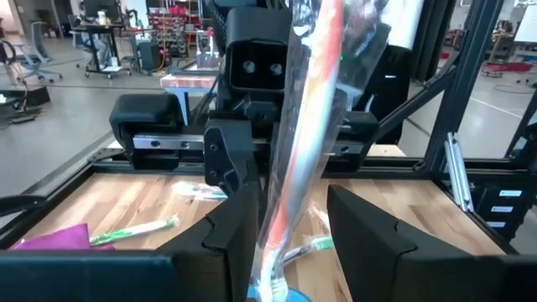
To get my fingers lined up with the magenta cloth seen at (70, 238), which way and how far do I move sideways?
About 29.3cm to the left, I think.
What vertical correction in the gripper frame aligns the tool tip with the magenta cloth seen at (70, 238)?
It's 18.7cm down.
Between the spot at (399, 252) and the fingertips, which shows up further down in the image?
In the image, the spot at (399, 252) appears further down.
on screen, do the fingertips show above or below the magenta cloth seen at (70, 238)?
The fingertips appear above the magenta cloth seen at (70, 238) in the image.
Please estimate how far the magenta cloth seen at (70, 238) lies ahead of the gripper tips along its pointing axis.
Looks like 21.8cm.
